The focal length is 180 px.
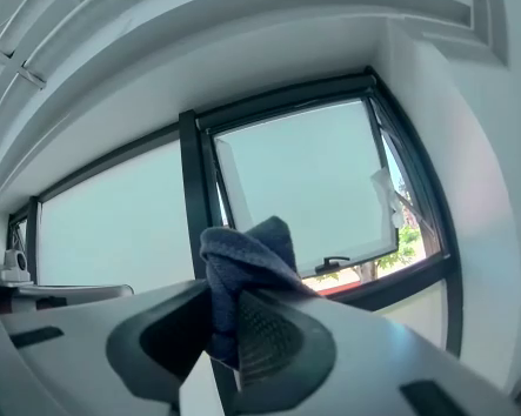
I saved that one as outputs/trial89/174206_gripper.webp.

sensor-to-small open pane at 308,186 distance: 32 inches.
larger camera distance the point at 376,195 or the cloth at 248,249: The point at 376,195.
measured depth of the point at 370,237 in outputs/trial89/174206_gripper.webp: 33 inches.
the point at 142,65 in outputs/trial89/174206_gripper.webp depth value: 17 inches.
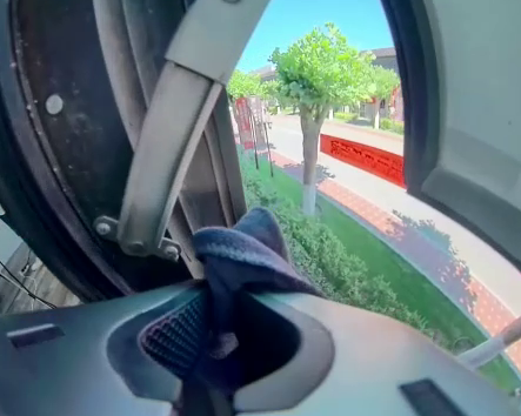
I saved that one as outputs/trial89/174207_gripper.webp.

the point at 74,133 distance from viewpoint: 2 inches.
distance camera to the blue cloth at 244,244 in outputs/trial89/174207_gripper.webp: 4 inches.
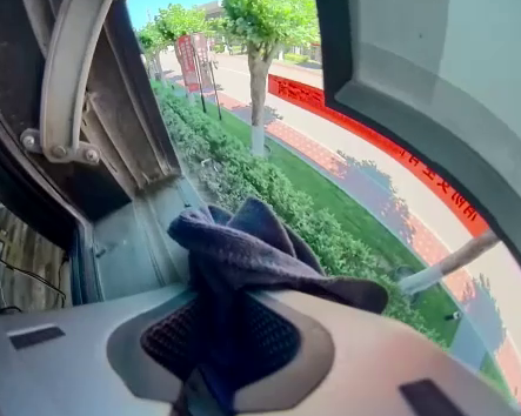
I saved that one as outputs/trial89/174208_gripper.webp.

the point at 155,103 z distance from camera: 5 inches.
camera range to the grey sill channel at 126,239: 5 inches.
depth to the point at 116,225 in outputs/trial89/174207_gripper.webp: 3 inches.
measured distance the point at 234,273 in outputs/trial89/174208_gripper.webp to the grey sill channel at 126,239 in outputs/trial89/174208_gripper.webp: 4 inches.
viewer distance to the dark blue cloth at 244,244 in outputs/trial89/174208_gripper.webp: 4 inches.
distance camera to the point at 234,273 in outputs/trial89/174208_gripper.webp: 4 inches.
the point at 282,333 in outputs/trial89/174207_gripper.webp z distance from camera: 3 inches.
